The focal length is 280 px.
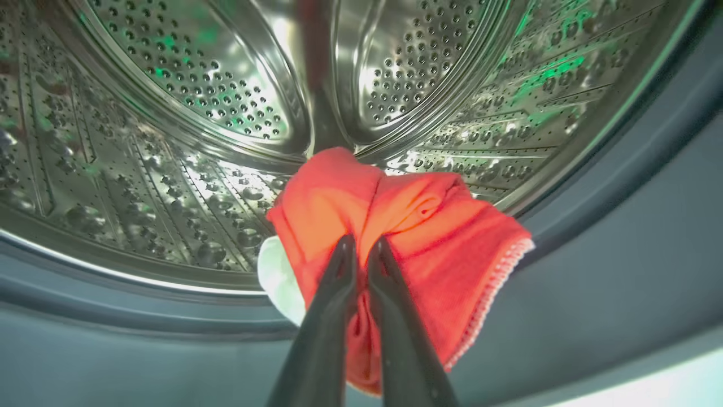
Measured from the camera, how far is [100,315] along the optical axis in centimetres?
15.1

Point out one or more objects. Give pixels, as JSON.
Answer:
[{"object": "grey gasket", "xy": [593, 272]}, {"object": "drum", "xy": [169, 113]}, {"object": "bunched red garment", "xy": [407, 225]}]

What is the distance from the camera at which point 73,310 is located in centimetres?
14.3

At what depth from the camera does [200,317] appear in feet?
0.587

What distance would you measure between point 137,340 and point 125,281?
0.138 feet

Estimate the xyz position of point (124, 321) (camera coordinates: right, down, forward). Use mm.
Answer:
(-140, 73, 156)

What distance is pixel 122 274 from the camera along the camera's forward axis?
0.577 ft

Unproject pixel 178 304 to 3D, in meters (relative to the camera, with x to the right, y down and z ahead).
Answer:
(-0.122, 0.071, 0.179)

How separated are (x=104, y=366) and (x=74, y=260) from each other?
0.071m

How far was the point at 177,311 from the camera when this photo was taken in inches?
6.90

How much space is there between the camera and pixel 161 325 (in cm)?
16.6

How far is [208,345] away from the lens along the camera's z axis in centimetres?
16.9

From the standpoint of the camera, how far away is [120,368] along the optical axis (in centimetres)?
13.9
